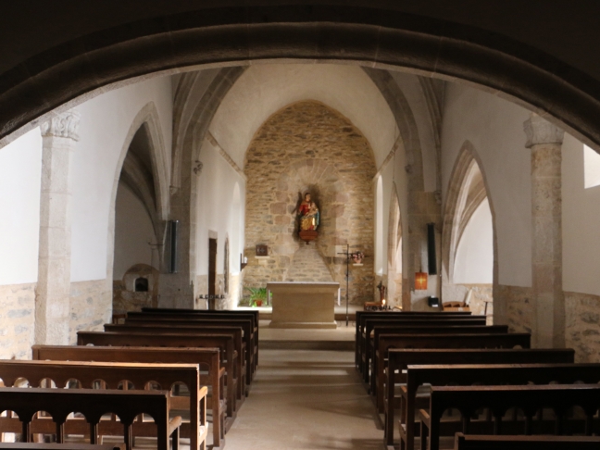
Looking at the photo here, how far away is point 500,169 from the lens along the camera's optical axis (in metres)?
7.15

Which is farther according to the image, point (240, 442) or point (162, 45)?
point (240, 442)

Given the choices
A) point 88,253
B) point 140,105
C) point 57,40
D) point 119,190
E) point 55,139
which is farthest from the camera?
point 119,190

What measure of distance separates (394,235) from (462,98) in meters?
5.24

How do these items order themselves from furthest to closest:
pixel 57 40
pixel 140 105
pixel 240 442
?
1. pixel 140 105
2. pixel 240 442
3. pixel 57 40

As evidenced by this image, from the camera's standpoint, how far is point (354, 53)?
10.5 ft

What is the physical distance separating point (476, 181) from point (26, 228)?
305 inches

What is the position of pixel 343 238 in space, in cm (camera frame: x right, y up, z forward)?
(125, -38, 1657)

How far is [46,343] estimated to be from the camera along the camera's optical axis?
5.24 meters

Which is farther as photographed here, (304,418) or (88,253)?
(88,253)

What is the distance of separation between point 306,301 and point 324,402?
532 centimetres

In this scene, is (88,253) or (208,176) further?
(208,176)

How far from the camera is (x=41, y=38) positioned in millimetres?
3052

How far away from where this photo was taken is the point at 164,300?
10176mm

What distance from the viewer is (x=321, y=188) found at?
16.8m

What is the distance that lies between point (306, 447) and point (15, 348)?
2480mm

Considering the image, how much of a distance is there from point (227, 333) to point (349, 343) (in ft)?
13.3

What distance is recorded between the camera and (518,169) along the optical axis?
253 inches

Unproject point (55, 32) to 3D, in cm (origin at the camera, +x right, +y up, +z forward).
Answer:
(-127, 100, 306)

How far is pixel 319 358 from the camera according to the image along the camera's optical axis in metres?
8.26

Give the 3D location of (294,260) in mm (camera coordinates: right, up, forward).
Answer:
(-145, -1025, 16789)

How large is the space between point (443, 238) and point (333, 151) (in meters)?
7.05

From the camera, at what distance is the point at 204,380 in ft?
14.1
